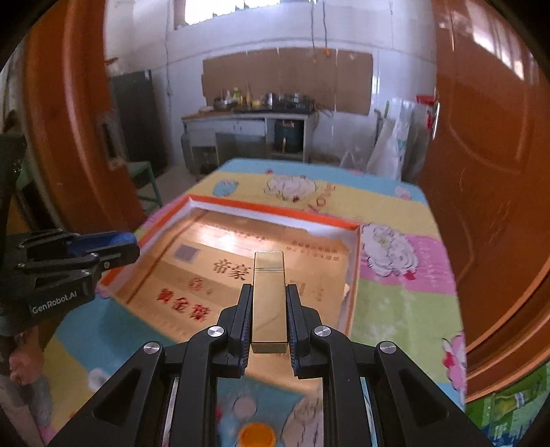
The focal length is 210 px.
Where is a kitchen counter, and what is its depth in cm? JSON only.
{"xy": [248, 117], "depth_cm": 153.7}
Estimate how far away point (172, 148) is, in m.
2.560
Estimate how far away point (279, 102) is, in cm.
146.8
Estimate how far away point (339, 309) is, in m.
0.217
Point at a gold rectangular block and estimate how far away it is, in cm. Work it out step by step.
Location: (269, 303)
Endpoints: (253, 302), (286, 302)
Span in pixels = 286 - 253 = 33 px
True span ≈ 1.7 cm
Distance = focal length · true span / span in pixels = 210 · 1.7 / 33 = 10.8 cm
